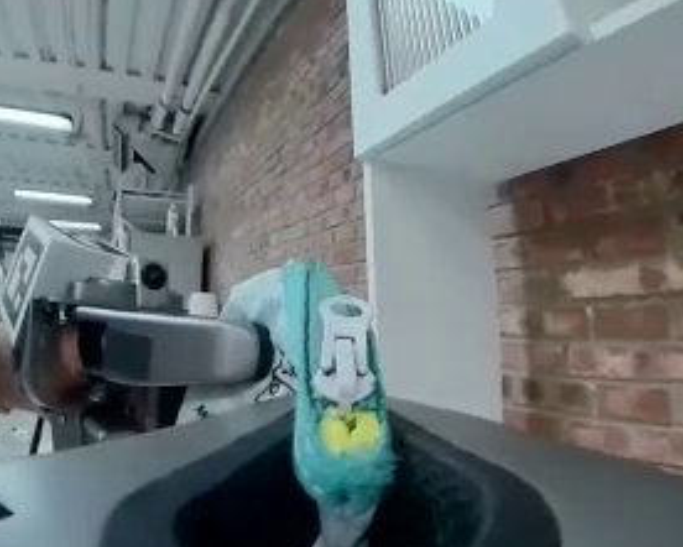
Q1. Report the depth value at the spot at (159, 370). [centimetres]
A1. Roughly 14.6 cm from the viewpoint.

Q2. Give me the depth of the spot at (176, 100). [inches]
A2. Estimated at 97.8 in.

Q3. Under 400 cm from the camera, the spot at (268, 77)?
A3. Yes.

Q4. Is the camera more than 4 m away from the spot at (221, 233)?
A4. No.

